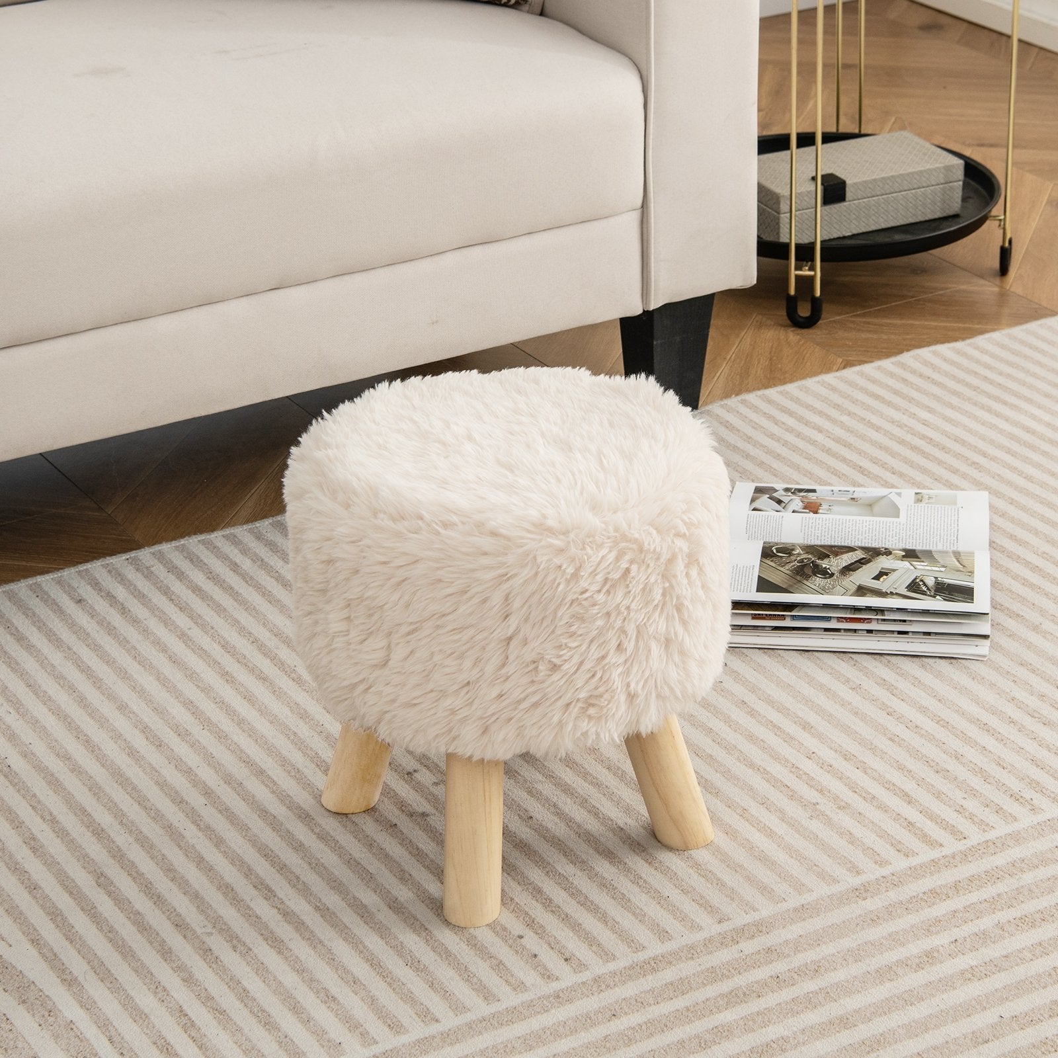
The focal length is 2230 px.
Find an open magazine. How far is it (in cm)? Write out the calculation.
Pixel: (860, 569)
Edge pixels: (731, 559), (987, 578)
Span in pixels = sqrt((987 - 731)^2 + (578 - 559)^2) = 257 px
True span: about 20.8 cm
Depth = focal length * true span / span in pixels = 2230 * 20.8 / 257 = 180.5 cm
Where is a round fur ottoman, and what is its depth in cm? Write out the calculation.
Pixel: (509, 588)
Edge pixels: (496, 914), (509, 373)
Span in pixels = sqrt((509 - 496)^2 + (914 - 373)^2) = 541 px
True span: about 36.1 cm
Depth = focal length * true span / span in pixels = 2230 * 36.1 / 541 = 148.8 cm
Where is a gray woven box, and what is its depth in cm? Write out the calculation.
Pixel: (869, 188)
Edge pixels: (759, 200), (962, 172)
Span in pixels = sqrt((962 - 759)^2 + (200 - 172)^2) = 205 px
True span: about 21.4 cm
Depth = focal length * true span / span in pixels = 2230 * 21.4 / 205 = 232.8 cm
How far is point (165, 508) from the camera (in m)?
2.041
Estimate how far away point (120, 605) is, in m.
1.888
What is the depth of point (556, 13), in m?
2.071
